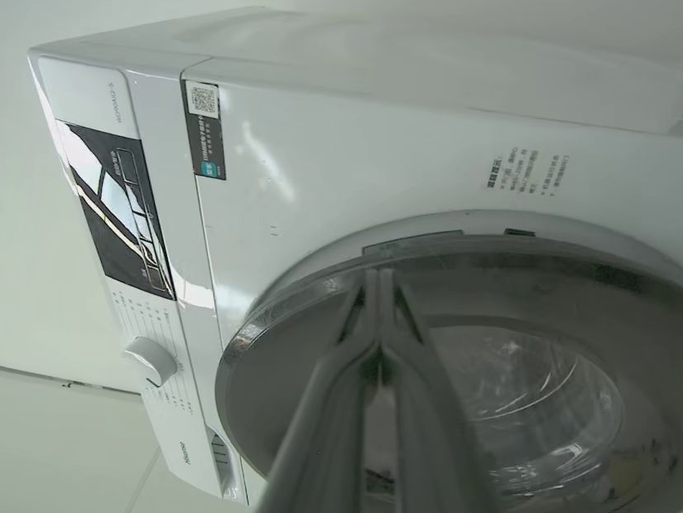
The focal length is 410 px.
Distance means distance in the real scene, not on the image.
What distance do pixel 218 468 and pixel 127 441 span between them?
1.16 m

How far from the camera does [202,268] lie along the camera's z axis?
1.193 feet

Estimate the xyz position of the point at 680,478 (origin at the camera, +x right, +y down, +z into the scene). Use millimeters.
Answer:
(324, 213, 356)

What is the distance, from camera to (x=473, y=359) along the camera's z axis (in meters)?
0.42

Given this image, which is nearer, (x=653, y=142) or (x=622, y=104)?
(x=653, y=142)

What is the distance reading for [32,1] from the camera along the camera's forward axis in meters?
0.87

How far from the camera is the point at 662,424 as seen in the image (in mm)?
322

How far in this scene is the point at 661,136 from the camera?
0.767 feet

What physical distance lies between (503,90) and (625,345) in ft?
0.67

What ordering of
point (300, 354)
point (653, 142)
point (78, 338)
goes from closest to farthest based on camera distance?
point (653, 142) < point (300, 354) < point (78, 338)

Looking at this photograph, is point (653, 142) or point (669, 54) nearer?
point (653, 142)

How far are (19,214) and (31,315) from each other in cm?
44.6

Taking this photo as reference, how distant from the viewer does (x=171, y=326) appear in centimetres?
42.3

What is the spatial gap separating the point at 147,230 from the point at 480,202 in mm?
272

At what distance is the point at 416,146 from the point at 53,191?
3.945 feet

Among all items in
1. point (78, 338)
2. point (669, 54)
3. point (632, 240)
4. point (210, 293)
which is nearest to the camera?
point (632, 240)

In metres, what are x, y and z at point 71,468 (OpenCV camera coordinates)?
(-0.903, 0.709, 1.401)

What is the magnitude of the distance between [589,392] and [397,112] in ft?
1.17

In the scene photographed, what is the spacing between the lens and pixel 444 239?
0.844 feet

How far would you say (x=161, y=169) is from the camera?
317mm

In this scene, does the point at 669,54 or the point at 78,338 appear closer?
the point at 669,54

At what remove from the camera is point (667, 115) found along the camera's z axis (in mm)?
267

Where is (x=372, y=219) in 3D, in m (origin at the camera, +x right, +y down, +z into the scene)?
(0.022, -0.028, 0.300)
